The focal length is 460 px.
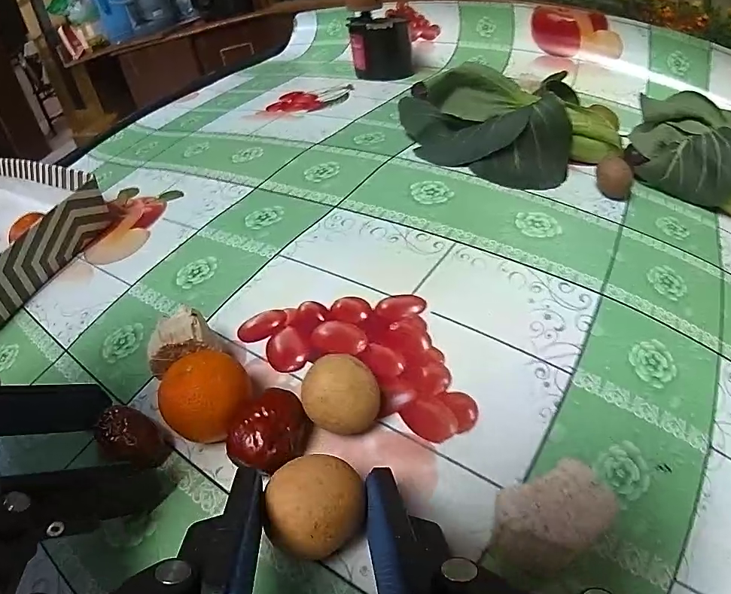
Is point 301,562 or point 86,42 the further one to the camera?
point 86,42

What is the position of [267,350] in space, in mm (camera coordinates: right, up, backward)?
(-36, -20, -170)

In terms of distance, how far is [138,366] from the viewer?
172 millimetres

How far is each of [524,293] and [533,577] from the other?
0.108 meters

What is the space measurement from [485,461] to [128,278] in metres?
0.190

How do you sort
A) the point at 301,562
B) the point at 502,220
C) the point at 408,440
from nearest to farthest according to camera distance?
the point at 301,562 < the point at 408,440 < the point at 502,220

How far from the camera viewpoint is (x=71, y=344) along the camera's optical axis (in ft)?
0.613

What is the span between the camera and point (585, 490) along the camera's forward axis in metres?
0.102

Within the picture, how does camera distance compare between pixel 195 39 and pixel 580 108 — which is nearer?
pixel 580 108

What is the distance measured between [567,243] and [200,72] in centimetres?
142.2

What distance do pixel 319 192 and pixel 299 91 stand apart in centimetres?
20.4

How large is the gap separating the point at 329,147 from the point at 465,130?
0.294 feet

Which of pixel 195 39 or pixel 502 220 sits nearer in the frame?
pixel 502 220

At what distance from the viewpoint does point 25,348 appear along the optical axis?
0.190 metres

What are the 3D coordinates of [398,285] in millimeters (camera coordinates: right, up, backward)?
(13, 5, -187)

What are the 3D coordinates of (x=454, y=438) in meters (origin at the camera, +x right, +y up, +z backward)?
(0.028, -0.042, -0.136)

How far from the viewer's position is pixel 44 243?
21.9cm

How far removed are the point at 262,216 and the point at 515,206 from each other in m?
0.130

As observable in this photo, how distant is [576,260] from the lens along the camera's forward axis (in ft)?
0.628

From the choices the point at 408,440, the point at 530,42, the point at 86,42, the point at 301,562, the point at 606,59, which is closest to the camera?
the point at 301,562

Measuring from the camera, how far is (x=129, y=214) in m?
0.270

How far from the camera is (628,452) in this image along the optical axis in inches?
4.91

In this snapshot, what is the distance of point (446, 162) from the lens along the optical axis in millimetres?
260
